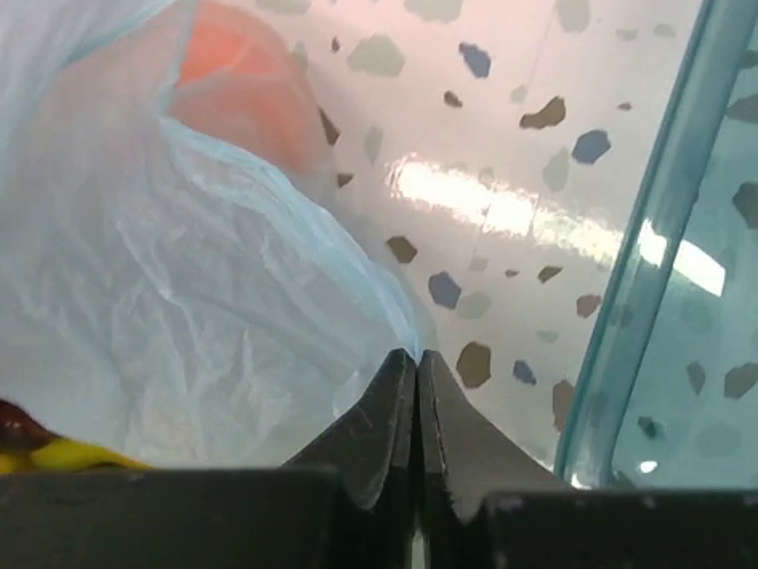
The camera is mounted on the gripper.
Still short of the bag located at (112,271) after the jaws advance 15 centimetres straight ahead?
No.

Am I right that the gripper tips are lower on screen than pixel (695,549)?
No.

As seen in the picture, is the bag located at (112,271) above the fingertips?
Yes.

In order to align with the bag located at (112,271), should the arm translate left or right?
left

